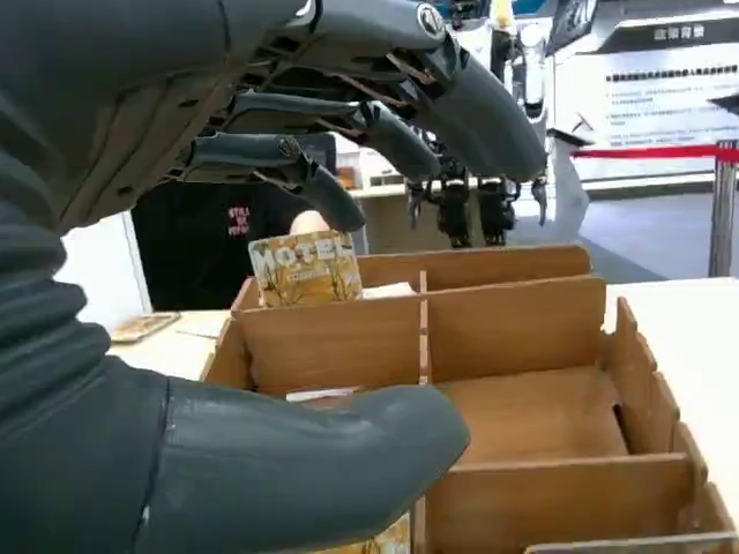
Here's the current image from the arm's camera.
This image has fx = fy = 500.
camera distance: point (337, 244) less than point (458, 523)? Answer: No.
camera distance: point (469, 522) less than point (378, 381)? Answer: Yes.
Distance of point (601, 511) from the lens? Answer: 18.4 cm.
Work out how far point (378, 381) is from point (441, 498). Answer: 9.9 cm.
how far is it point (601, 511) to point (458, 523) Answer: 5.5 cm.
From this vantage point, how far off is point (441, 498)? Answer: 18.7 cm.
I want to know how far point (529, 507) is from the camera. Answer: 18.6 cm.
